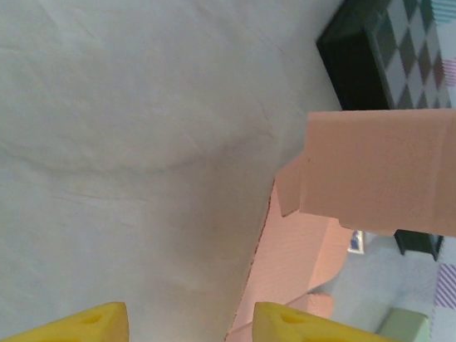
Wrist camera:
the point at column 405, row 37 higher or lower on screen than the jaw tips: higher
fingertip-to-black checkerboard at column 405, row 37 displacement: right 222 mm, up 74 mm, forward 298 mm
